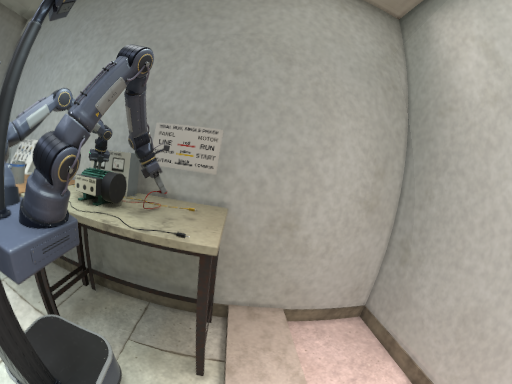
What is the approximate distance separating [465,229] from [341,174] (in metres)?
0.86

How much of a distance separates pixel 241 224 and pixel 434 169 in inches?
51.47

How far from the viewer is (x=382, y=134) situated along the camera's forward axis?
119.5cm

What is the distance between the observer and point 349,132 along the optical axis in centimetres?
117.4

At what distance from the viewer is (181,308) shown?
122.4 cm

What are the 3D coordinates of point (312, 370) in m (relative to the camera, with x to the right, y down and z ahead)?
(0.332, 1.049, 0.827)

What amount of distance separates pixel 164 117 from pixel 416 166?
1712 millimetres

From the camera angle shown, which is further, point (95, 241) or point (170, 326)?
point (95, 241)

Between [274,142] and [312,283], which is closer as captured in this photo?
[274,142]

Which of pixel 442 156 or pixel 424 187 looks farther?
pixel 424 187

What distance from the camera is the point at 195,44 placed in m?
1.02

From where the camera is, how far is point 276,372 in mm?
713

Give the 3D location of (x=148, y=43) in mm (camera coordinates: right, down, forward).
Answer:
(-741, -1024, 989)

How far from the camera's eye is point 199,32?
1.01 m

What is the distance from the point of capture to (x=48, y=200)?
0.29 m

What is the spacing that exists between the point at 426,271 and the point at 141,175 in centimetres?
187.5

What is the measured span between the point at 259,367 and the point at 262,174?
1064 mm

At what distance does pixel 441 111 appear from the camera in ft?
2.80

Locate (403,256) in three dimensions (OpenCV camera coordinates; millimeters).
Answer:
(1040, 455, 1109)

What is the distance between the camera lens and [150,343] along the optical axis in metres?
0.83

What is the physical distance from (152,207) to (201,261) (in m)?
0.41
